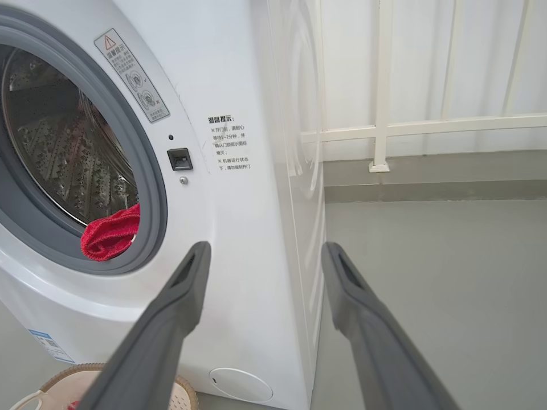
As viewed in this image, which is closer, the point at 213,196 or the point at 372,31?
the point at 213,196

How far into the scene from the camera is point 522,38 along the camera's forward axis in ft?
2.639

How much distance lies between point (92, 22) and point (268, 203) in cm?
21.1

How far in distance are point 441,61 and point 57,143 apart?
108.1 centimetres

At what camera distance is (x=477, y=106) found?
93.4 centimetres

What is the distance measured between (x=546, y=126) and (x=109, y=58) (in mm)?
1216

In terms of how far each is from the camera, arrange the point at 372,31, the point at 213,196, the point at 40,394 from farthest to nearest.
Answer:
1. the point at 372,31
2. the point at 40,394
3. the point at 213,196

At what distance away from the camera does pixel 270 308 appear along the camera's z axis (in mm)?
317

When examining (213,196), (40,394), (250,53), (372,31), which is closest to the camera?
(250,53)

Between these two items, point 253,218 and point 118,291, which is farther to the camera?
point 118,291

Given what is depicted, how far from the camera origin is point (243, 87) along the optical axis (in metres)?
0.202

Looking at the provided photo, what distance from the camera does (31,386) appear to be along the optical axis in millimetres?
555

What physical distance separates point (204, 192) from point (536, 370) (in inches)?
23.78

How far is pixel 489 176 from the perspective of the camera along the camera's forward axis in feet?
2.868

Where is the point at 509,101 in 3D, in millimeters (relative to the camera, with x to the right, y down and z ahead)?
(744, -328, 885)

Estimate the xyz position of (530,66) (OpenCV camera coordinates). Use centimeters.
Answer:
(79.7, -42.8, 86.0)

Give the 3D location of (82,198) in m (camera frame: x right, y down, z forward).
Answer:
(-0.374, -0.013, 0.516)

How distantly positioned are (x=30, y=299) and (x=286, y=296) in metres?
0.464

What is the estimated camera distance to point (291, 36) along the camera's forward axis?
11.20 inches

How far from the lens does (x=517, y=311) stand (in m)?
0.553

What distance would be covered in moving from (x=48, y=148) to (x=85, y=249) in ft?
0.901

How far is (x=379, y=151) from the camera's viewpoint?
0.987 meters

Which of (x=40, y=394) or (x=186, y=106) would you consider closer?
(x=186, y=106)
